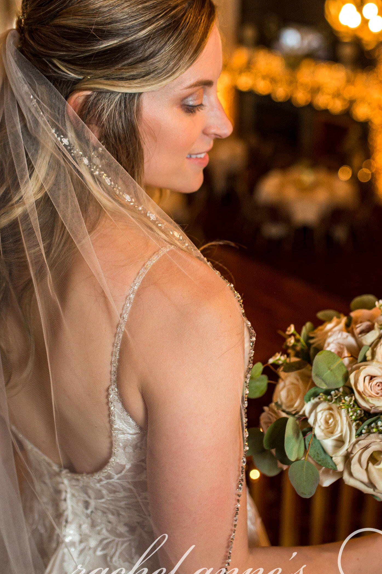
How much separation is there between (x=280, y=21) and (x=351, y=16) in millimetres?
5138

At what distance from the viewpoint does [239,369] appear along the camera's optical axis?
907mm

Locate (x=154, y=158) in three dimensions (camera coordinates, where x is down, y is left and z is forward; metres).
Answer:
(-0.23, 0.07, 1.13)

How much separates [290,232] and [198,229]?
1217 mm

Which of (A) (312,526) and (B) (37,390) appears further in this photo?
(A) (312,526)

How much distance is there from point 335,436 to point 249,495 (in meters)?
0.67

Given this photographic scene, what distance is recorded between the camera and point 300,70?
30.1ft

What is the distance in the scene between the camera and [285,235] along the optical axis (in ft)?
24.4

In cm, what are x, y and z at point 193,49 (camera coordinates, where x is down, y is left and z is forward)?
(-40, 0, 104)

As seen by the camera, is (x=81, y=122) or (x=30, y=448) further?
(x=30, y=448)

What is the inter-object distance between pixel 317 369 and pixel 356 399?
82 millimetres

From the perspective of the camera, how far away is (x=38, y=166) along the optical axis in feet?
3.46

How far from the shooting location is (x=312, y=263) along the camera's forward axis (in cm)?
684

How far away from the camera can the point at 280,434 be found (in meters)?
1.16

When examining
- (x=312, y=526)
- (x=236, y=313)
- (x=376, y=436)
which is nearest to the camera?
(x=236, y=313)

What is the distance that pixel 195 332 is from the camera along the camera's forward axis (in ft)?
2.88

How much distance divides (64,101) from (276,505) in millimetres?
2667

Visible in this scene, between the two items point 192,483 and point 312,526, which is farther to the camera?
point 312,526

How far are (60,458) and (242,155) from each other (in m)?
7.88

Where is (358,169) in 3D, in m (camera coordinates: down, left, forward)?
(-1.59, -2.27, 8.45)

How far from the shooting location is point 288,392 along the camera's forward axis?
1.17 metres

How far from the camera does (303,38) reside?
9.26 m

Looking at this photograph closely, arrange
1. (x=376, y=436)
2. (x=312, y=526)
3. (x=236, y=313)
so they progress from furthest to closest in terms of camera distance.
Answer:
(x=312, y=526) > (x=376, y=436) > (x=236, y=313)
